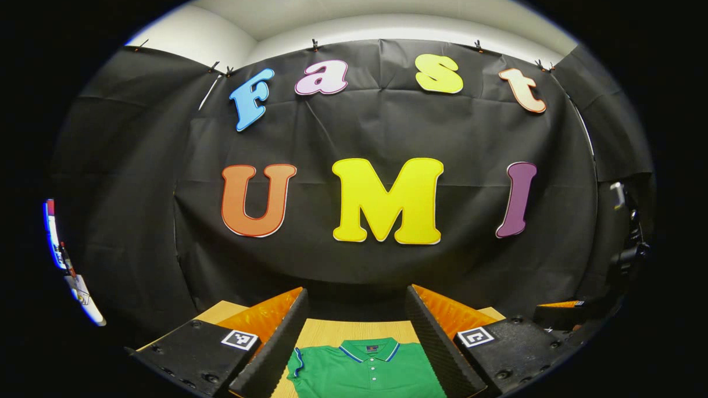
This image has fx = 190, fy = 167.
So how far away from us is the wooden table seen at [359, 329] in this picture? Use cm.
Depth: 46 centimetres.

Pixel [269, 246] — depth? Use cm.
56 centimetres from the camera.

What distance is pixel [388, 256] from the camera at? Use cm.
Approximately 54 centimetres.

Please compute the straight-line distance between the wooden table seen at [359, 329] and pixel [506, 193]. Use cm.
My estimate is 71 centimetres.

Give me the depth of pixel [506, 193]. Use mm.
Approximately 483 millimetres.

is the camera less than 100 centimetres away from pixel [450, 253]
Yes

